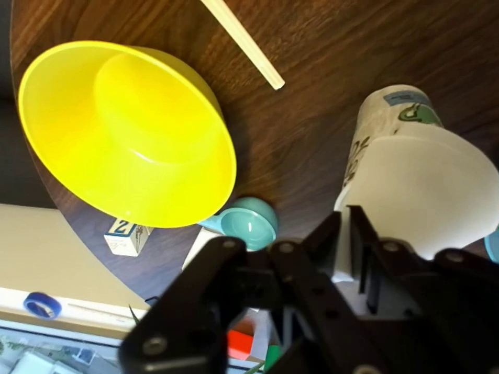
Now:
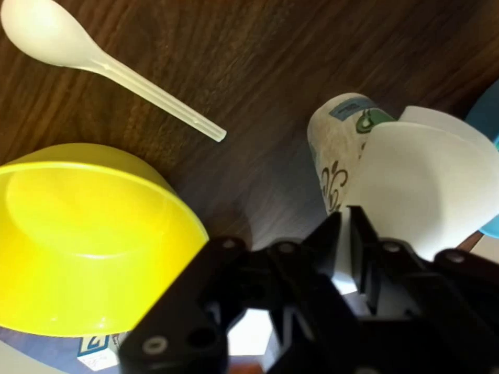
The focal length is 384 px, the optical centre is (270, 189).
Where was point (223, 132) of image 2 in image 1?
[282, 82]
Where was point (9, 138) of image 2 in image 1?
[113, 30]
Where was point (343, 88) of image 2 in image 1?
[404, 77]
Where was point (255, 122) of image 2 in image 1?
[313, 84]
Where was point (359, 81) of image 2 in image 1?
[421, 76]
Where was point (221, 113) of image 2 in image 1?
[286, 65]
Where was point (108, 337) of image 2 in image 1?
[134, 227]
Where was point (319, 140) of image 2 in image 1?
[364, 117]
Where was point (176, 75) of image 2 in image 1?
[258, 17]
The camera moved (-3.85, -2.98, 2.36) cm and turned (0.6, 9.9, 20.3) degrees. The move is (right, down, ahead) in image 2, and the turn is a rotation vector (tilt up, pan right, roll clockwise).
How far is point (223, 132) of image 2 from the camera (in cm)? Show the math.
In image 1: (282, 82)
Lens distortion: small
Without the rotation = (282, 82) rotated by (-0.6, -9.9, -20.3) degrees = (179, 99)
Disparity in x = 179 − 223 = -44 px
Pixels from centre = 179 − 270 = -91 px
Depth = (focal length × move right − pixels from centre × move ahead) / disparity = (384 × (-3.85) − (-91) × 2.36) / (-44) = (-1478.4 − (-214.76)) / (-44) = -1263.64 / (-44) = 28.7 cm
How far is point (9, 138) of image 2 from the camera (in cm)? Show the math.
In image 1: (113, 30)
Lens distortion: small
Without the rotation = (113, 30) rotated by (-0.6, -9.9, -20.3) degrees = (-21, 101)
Disparity in y = 101 − 138 = -37 px
Pixels from centre = 101 − 189 = -88 px
Depth = (focal length × move down − pixels from centre × move ahead) / disparity = (384 × (-2.98) − (-88) × 2.36) / (-37) = (-1144.32 − (-207.68)) / (-37) = -936.64 / (-37) = 25.3 cm
